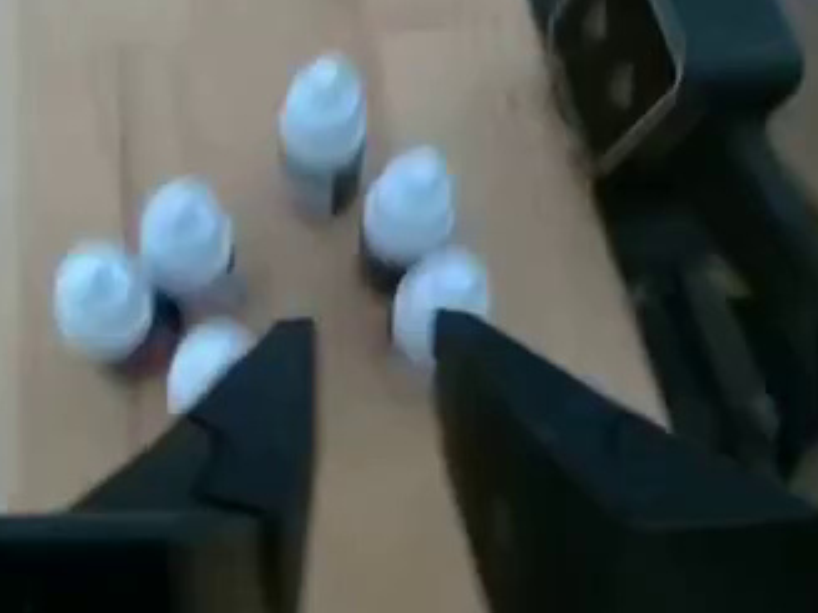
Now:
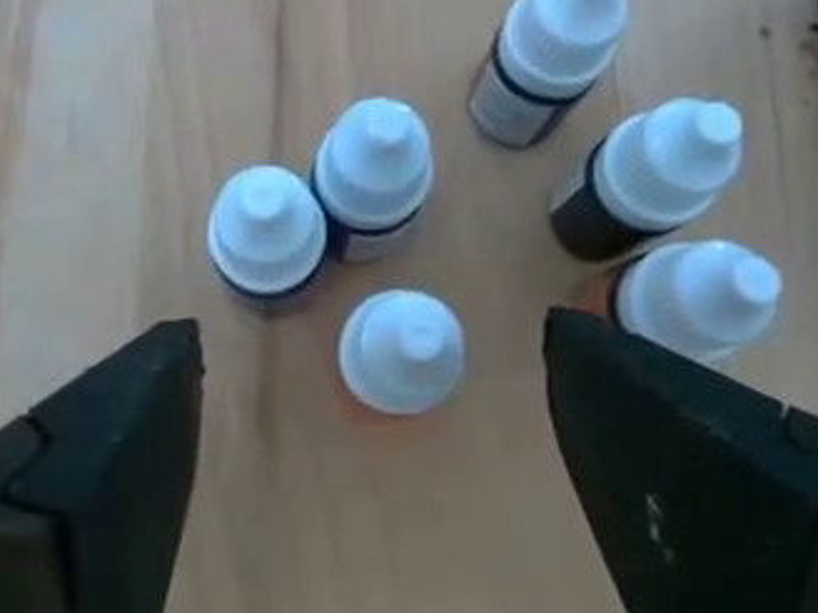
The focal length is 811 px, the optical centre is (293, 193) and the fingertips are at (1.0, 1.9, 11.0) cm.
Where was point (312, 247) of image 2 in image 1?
[141, 318]
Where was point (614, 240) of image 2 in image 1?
[391, 277]
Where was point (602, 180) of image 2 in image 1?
[366, 230]
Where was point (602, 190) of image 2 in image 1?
[367, 238]
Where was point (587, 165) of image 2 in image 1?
[360, 221]
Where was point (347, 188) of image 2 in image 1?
[160, 257]
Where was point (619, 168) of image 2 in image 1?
[373, 218]
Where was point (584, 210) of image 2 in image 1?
[363, 256]
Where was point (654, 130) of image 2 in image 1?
[384, 185]
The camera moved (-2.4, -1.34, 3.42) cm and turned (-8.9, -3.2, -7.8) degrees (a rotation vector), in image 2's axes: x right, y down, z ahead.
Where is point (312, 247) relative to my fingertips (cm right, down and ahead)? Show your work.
Match in image 1: (141, 318)
Lens distortion: small
With the camera's turn undone = (141, 318) rotated by (8.9, 3.2, 7.8) degrees = (182, 173)
Disparity in x = 182 - 312 = -130 px
Pixels from centre = 182 - 293 = -111 px
Depth = (focal length * move right - pixels from centre * move ahead) / disparity = (811 * (-2.4) - (-111) * 3.42) / (-130) = (-1946.4 - (-379.62)) / (-130) = -1566.78 / (-130) = 12.1 cm
Right of the camera = (x - centre x) * depth / focal length = (312 - 293) * 12.1 / 811 = 0.3 cm
Down from the camera = (y - centre y) * depth / focal length = (247 - 193) * 12.1 / 811 = 0.8 cm
Offset = (right, down, depth) - fingertips = (0.3, 0.8, 12.1) - (1.0, 1.9, 11.0) = (-0.7, -1.1, 1.1) cm
Would closing now pinch that exact spot? maybe
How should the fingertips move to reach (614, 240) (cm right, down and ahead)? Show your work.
Match in image 1: (391, 277)
Lens distortion: small
With the camera's turn undone = (391, 277) rotated by (8.9, 3.2, 7.8) degrees = (433, 167)
Disparity in x = 433 - 614 = -181 px
Pixels from centre = 433 - 293 = 140 px
Depth = (focal length * move right - pixels from centre * move ahead) / disparity = (811 * (-2.4) - 140 * 3.42) / (-181) = (-1946.4 - 478.8) / (-181) = -2425.2 / (-181) = 13.4 cm
Right of the camera = (x - centre x) * depth / focal length = (614 - 293) * 13.4 / 811 = 5.3 cm
Down from the camera = (y - centre y) * depth / focal length = (240 - 193) * 13.4 / 811 = 0.8 cm
Offset = (right, down, depth) - fingertips = (5.3, 0.8, 13.4) - (1.0, 1.9, 11.0) = (4.3, -1.1, 2.4) cm
Would closing now pinch that exact spot? no
